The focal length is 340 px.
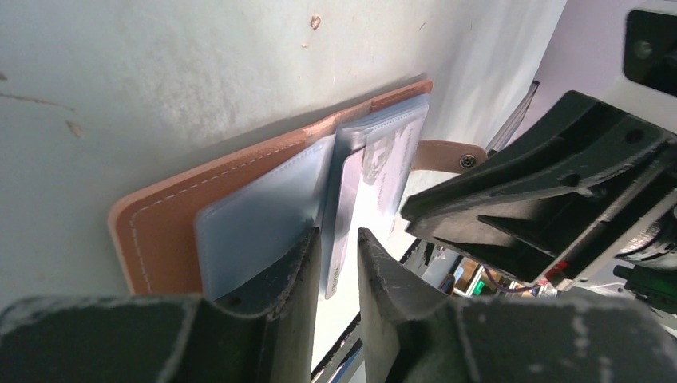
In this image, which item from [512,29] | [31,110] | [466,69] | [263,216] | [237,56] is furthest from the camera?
[512,29]

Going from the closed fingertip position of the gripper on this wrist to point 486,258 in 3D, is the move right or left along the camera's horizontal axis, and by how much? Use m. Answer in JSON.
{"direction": "right", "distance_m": 0.085}

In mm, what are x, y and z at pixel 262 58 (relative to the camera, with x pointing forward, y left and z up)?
(87, 20, 34)

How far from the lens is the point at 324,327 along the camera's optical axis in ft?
0.78

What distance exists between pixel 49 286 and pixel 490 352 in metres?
0.08

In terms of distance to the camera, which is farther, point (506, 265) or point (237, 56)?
point (506, 265)

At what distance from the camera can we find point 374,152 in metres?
0.14

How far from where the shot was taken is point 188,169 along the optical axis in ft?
0.28

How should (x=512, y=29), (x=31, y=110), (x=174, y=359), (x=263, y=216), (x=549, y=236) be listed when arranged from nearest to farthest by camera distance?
(x=174, y=359)
(x=31, y=110)
(x=263, y=216)
(x=549, y=236)
(x=512, y=29)

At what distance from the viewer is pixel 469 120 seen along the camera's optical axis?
305 mm

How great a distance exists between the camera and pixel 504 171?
19.1 cm

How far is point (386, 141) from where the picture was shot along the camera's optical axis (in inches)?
5.89

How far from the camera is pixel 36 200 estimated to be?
60 millimetres

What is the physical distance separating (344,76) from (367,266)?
0.07 meters

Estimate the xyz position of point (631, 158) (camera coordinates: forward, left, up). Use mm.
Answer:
(157, -135, 16)

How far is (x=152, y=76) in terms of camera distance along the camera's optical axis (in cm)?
6.7

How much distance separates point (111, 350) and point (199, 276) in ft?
0.24

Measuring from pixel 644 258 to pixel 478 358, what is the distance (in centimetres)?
26.0

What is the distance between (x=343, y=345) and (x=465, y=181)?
187 mm

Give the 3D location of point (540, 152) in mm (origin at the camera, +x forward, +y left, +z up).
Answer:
(189, -111, 22)

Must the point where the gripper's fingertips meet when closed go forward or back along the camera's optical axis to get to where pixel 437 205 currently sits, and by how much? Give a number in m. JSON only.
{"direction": "forward", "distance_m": 0.038}

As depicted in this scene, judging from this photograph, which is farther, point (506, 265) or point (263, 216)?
point (506, 265)

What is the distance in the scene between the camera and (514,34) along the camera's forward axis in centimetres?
30.1

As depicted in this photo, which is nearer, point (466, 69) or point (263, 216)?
point (263, 216)

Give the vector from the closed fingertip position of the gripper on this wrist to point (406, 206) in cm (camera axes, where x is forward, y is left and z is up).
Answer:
(4.1, -3.8, 1.0)

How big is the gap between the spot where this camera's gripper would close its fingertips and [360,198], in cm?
1.9

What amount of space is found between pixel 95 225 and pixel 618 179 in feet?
0.69
